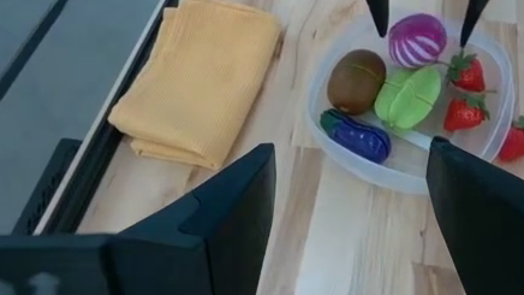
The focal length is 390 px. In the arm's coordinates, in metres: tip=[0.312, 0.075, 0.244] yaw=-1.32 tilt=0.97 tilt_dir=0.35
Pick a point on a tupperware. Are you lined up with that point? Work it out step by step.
Tupperware: pixel (347, 157)
Where the gripper would land if lowered straight down: (371, 292)
Gap right in the image ≈ -0.009 m
Gap up in the image ≈ 0.093 m
Image right, in the arm's axes = (cos(yaw), sin(yaw)) = (cos(-1.32), sin(-1.32)) = (0.248, -0.969)
Image up, in the arm's axes = (-sin(yaw), cos(yaw)) = (0.969, 0.248)
Move = gap right · image right + gap up · image up = -0.009 · (0.248, -0.969) + 0.093 · (0.969, 0.248) = (0.088, 0.032) m
New position = tip + move = (0.312, 0.075) + (0.088, 0.032) = (0.400, 0.107) m
Length of the move = √(0.088² + 0.032²) = 0.094 m
Lined up (within 0.02 m)? 0.094 ≥ 0.02, so no
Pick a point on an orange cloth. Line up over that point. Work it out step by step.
Orange cloth: pixel (200, 77)
Where the gripper would land if lowered straight down: (371, 292)
Gap right in the image ≈ -0.164 m
Gap up in the image ≈ 0.206 m
Image right, in the arm's axes = (cos(yaw), sin(yaw)) = (cos(-1.32), sin(-1.32)) = (0.248, -0.969)
Image up, in the arm's axes = (-sin(yaw), cos(yaw)) = (0.969, 0.248)
Move = gap right · image right + gap up · image up = -0.164 · (0.248, -0.969) + 0.206 · (0.969, 0.248) = (0.159, 0.210) m
New position = tip + move = (0.312, 0.075) + (0.159, 0.210) = (0.471, 0.285) m
Length of the move = √(0.159² + 0.210²) = 0.263 m
Lined up already (within 0.02 m)? 0.263 ≥ 0.02, so no
